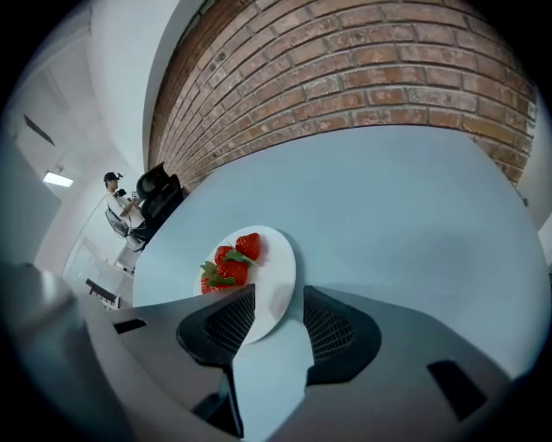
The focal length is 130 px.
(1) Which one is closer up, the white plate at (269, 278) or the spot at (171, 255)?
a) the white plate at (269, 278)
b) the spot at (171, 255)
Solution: a) the white plate at (269, 278)
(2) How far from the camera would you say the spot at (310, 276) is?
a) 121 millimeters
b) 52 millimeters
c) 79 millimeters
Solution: a) 121 millimeters
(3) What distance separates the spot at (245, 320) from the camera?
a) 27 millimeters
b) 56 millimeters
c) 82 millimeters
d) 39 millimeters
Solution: c) 82 millimeters
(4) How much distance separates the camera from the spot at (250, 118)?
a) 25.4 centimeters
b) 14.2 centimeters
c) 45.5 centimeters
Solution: c) 45.5 centimeters
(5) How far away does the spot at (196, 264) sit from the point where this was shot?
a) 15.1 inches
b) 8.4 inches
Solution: b) 8.4 inches
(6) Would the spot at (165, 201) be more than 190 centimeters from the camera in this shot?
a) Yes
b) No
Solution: b) No
